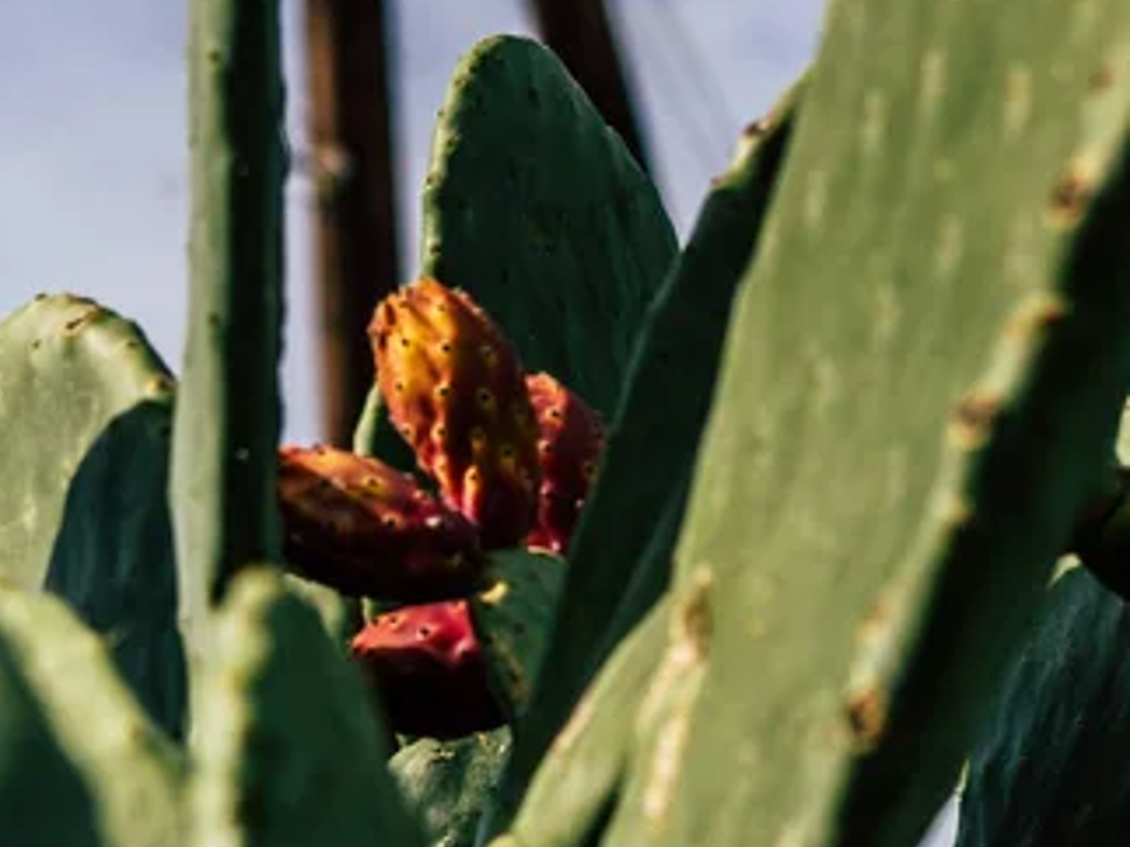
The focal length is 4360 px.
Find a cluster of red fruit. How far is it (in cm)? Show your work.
Pixel: (453, 530)
Opposite edges: (397, 729), (477, 306)
Size in pixels = sqrt((477 - 397)^2 + (729 - 306)^2) = 430 px
Physical size: about 12.4 cm
Depth = focal length * physical size / size in pixels = 4360 * 12.4 / 430 = 125.7 cm
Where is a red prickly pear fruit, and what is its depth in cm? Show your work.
Pixel: (460, 404)
Opposite edges: (407, 285), (519, 544)
Size in pixels = sqrt((519 - 407)^2 + (544 - 285)^2) = 282 px
Physical size: about 8.2 cm
Depth = focal length * physical size / size in pixels = 4360 * 8.2 / 282 = 126.8 cm
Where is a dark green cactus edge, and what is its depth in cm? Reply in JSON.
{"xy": [236, 64], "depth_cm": 103.1}
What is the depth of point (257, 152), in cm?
103.0
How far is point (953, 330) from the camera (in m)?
0.899
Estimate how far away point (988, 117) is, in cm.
90.9
